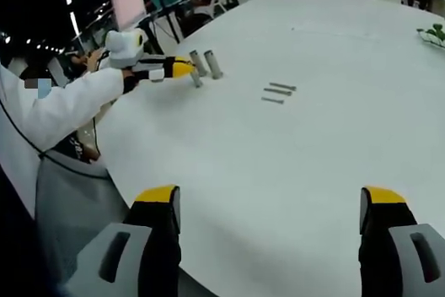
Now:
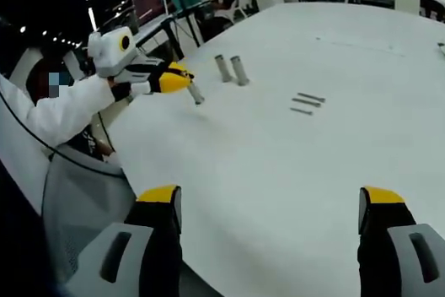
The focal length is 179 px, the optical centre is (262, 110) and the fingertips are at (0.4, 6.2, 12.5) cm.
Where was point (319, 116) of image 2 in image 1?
[290, 104]
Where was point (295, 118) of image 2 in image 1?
[267, 108]
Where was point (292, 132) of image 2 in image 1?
[263, 122]
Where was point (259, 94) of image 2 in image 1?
[232, 86]
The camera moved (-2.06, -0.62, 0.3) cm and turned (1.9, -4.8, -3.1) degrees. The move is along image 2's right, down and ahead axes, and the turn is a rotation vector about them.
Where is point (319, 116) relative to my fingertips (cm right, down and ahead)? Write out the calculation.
Same point in image 1: (290, 104)
Lens distortion: too large to triangulate
Depth by eye ~ 27.6 cm
Right of the camera ~ 9.1 cm
Down from the camera ~ 0.9 cm
Offset = (right, down, depth) - fingertips = (9.1, 0.9, 27.6) - (0.4, 6.2, 12.5) = (8.7, -5.3, 15.1) cm
Between the fingers? no
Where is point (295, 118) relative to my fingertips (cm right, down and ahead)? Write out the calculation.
Same point in image 1: (267, 108)
Lens distortion: too large to triangulate
Depth by eye ~ 28.5 cm
Right of the camera ~ 5.5 cm
Down from the camera ~ 1.3 cm
Offset = (right, down, depth) - fingertips = (5.5, 1.3, 28.5) - (0.4, 6.2, 12.5) = (5.1, -4.9, 16.0) cm
Between the fingers? no
